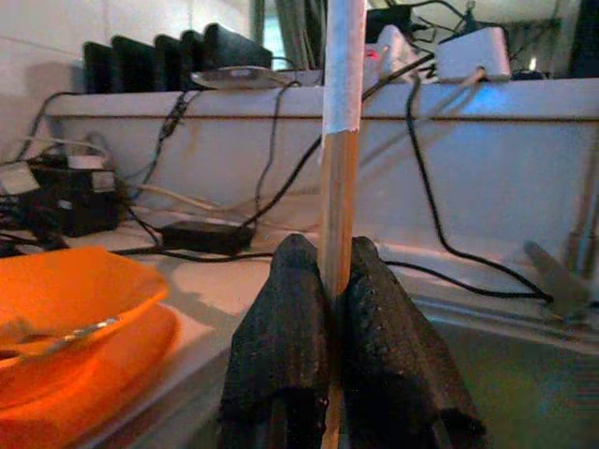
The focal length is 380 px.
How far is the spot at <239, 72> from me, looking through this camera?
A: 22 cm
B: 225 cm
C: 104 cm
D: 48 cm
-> D
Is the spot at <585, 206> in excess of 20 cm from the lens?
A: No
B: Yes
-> B
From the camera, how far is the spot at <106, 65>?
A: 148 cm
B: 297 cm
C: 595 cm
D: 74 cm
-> D
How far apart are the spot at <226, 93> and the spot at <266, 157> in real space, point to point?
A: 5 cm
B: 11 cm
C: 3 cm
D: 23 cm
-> B
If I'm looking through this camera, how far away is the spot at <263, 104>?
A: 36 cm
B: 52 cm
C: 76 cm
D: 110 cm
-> B
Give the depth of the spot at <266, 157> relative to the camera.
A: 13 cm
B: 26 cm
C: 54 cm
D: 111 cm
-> C
